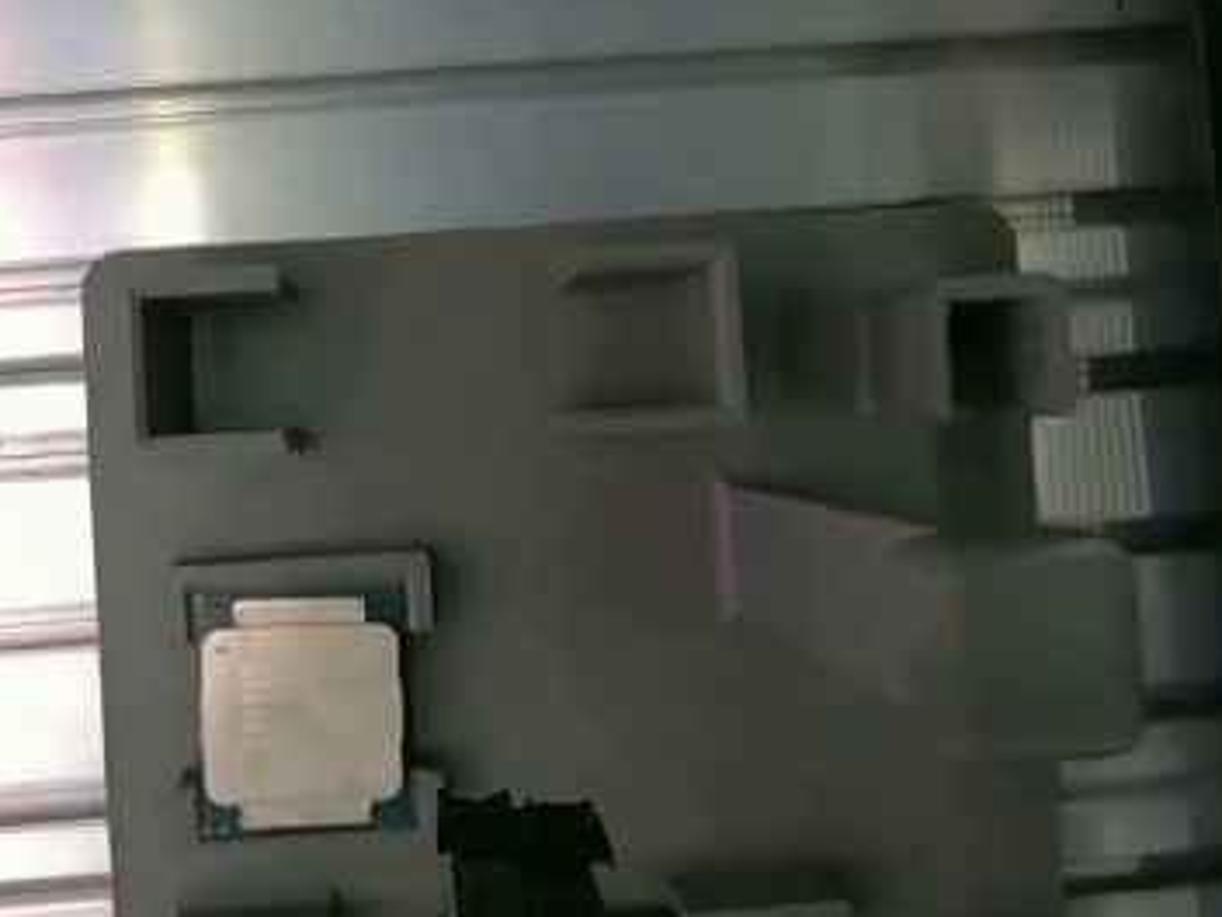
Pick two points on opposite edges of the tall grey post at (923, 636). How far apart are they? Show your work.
Real span ≈ 2.5 cm
Edge pixels: (912, 715), (938, 532)
Span in the image = √((938 - 912)² + (715 - 532)²) = 185 px
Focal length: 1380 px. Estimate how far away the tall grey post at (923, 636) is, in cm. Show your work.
Distance from the camera = focal length × real span / span in the image = 1380 × 2.5 / 185 = 18.6 cm
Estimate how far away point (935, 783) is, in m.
0.316
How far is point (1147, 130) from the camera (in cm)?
33.0
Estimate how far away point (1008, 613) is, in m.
0.177
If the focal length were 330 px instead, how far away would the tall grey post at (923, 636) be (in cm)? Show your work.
Distance from the camera = focal length × real span / span in the image = 330 × 2.5 / 185 = 4.5 cm
